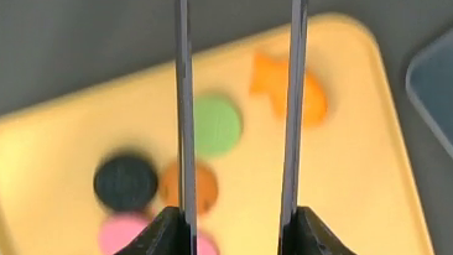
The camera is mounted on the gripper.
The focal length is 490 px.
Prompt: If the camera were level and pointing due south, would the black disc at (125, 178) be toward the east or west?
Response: east

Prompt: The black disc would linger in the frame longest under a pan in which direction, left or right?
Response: left

